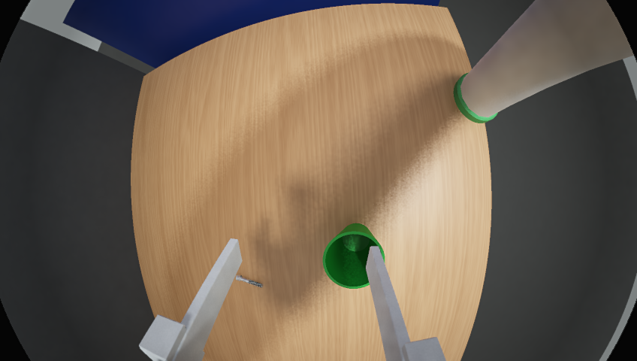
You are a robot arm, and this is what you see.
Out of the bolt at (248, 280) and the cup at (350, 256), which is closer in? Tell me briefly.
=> Closer: the cup
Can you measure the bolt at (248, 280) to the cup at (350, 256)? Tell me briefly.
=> approx 19.8 cm
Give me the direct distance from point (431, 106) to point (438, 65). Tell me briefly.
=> Roughly 8.6 cm.
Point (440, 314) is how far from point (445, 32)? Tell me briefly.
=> Around 53.0 cm.
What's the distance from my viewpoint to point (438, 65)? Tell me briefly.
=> About 29.4 cm from the camera.
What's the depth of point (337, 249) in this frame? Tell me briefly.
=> Roughly 28.1 cm.
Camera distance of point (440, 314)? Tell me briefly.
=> Estimated at 28.3 cm.
